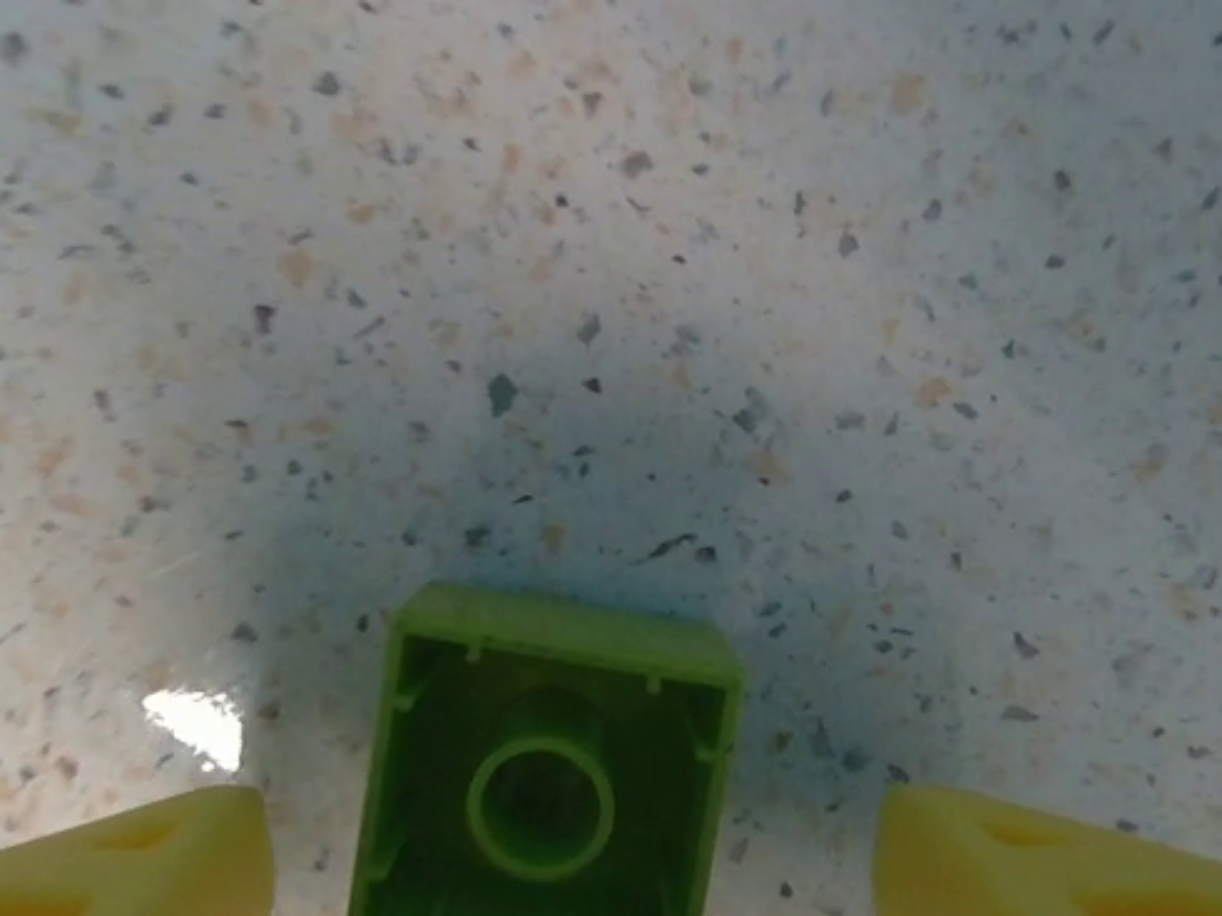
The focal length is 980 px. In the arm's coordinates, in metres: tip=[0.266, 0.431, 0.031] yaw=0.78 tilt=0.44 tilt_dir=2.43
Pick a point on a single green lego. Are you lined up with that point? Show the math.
Single green lego: at (551, 790)
Where the gripper would land: (570, 834)
Offset right in the image ≈ -0.003 m
Offset up in the image ≈ 0.001 m
Image right, in the arm's axes = (cos(yaw), sin(yaw)) = (cos(0.78), sin(0.78)) = (0.711, 0.703)
Image up, in the arm's axes = (-sin(yaw), cos(yaw)) = (-0.703, 0.711)
Move = offset right * image right + offset up * image up = -0.003 * (0.711, 0.703) + 0.001 * (-0.703, 0.711) = (-0.003, -0.001) m
Goal = tip + move = (0.266, 0.431) + (-0.003, -0.001) = (0.263, 0.430) m
Length of the move = sqrt((-0.003)^2 + (-0.001)^2) = 0.003 m
Lined up (within 0.02 m)? 0.003 < 0.02, so yes
